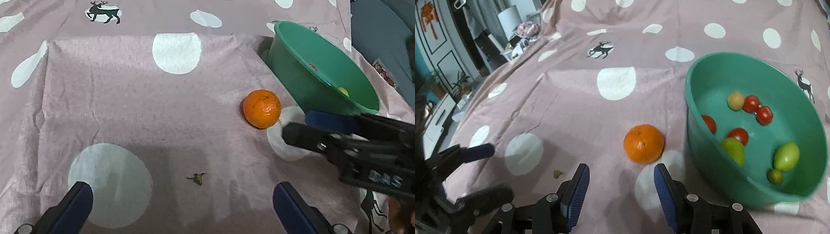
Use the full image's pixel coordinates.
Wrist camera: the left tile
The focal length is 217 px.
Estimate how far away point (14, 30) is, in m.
0.248
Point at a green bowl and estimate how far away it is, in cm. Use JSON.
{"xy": [301, 67], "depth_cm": 22.1}
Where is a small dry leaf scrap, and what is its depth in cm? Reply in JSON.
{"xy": [197, 178], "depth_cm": 18.3}
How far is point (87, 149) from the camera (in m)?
0.170
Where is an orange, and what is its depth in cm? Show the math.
Location: (262, 107)
Opposite edges: (247, 94), (275, 122)
Span in pixels = √((275 - 247)² + (122 - 94)²) = 40 px
Physical span ≈ 4.3 cm
Depth = focal length · physical span / span in pixels = 217 · 4.3 / 40 = 23.3 cm
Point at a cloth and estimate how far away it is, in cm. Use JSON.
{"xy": [113, 88], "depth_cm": 22.4}
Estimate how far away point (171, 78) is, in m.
0.262
